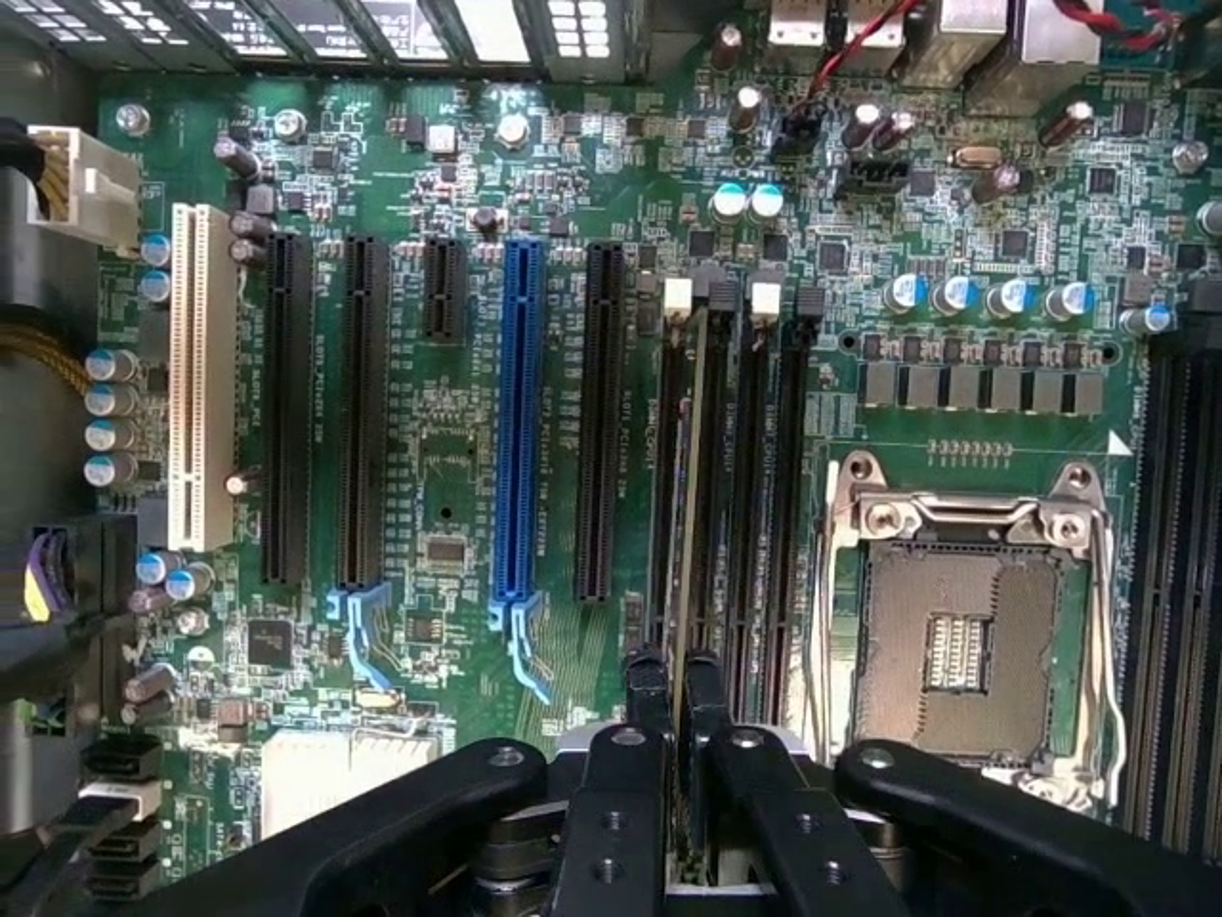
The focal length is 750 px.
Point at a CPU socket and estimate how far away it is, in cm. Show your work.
Pixel: (955, 631)
Edge pixels: (817, 617), (1111, 632)
Size in pixels = sqrt((1111 - 817)^2 + (632 - 617)^2) = 294 px
Actual size: about 7.4 cm
Distance from the camera = focal length * actual size / size in pixels = 750 * 7.4 / 294 = 18.9 cm
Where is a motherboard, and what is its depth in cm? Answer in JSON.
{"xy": [440, 480], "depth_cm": 19.8}
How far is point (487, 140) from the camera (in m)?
0.19
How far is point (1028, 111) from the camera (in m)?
0.18
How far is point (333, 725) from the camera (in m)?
0.20
